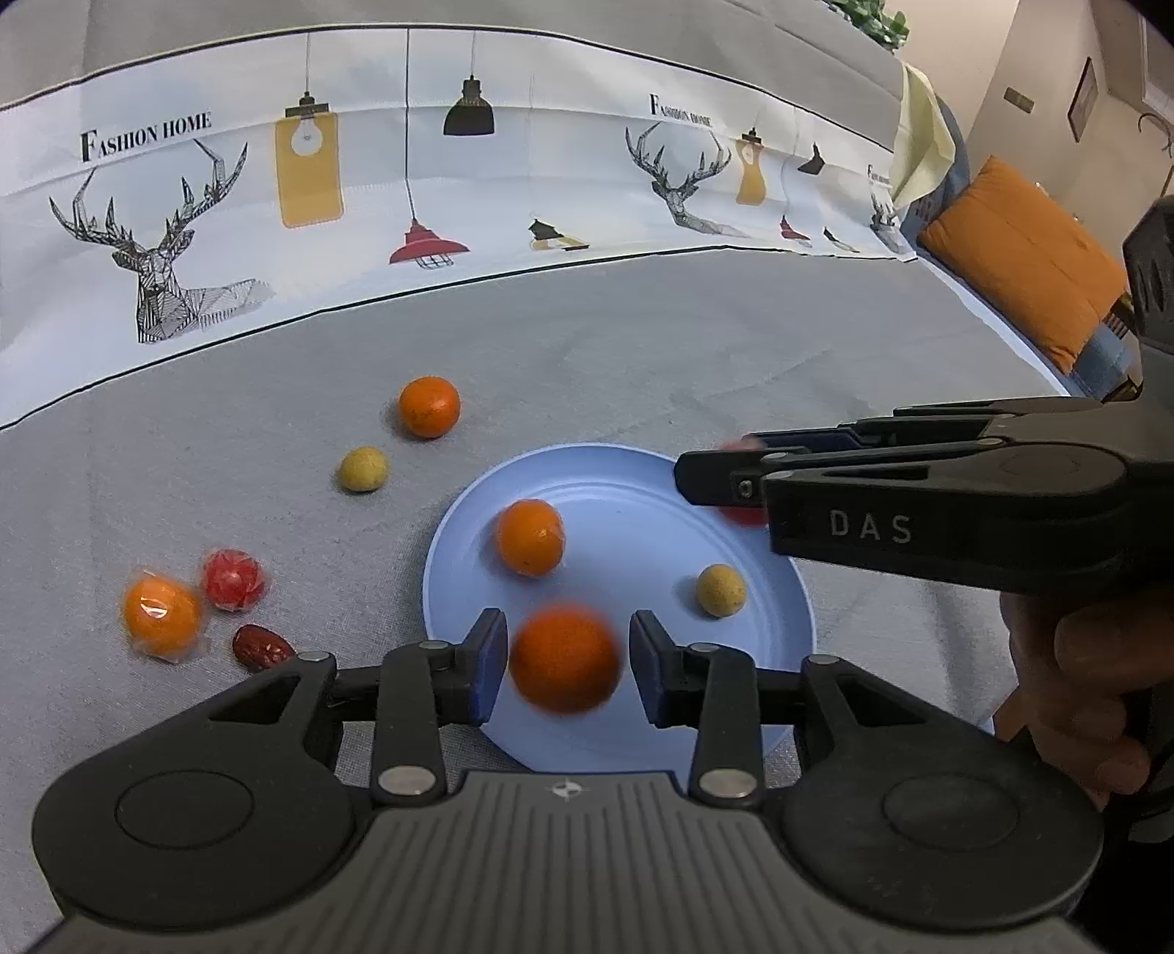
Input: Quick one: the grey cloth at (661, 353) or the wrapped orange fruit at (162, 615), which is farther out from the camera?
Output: The grey cloth is the more distant one.
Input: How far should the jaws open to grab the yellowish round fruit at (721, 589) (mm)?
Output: Roughly 30mm.
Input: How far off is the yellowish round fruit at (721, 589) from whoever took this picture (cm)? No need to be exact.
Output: Depth: 28cm.
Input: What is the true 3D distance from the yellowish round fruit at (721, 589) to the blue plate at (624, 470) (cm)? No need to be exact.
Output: Estimated: 9cm.
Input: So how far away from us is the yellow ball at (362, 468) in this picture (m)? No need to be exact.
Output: Roughly 0.29m from the viewpoint.
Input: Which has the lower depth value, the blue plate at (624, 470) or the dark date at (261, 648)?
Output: The closer one is the dark date.
